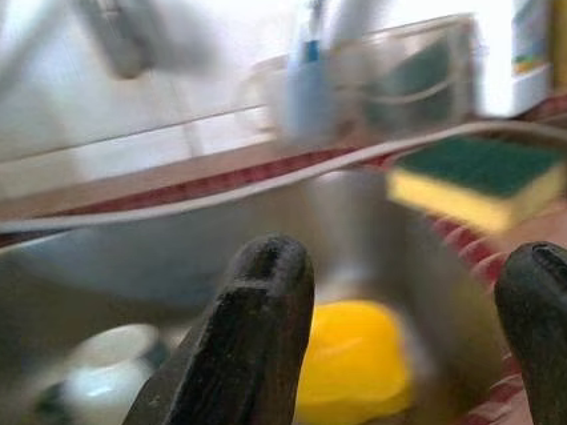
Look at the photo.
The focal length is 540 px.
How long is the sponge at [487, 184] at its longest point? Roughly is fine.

I'd put the sponge at [487, 184] at 4 inches.

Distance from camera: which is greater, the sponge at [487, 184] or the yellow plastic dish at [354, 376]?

The yellow plastic dish, I'd say.

